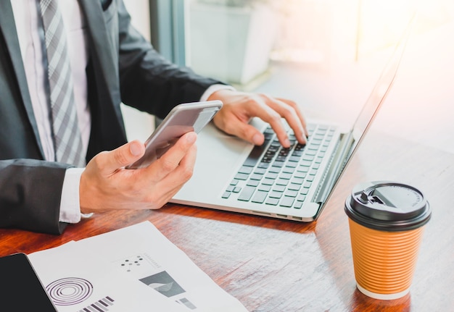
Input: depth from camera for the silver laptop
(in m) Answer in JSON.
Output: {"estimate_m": 1.236}
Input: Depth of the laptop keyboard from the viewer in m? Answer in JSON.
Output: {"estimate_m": 1.218}
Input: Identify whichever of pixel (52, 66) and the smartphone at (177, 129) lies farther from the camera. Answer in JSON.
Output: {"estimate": "pixel (52, 66)"}
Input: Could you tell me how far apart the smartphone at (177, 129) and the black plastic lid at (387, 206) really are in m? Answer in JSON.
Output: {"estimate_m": 0.271}
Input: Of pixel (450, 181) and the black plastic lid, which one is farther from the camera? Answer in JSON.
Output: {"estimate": "pixel (450, 181)"}
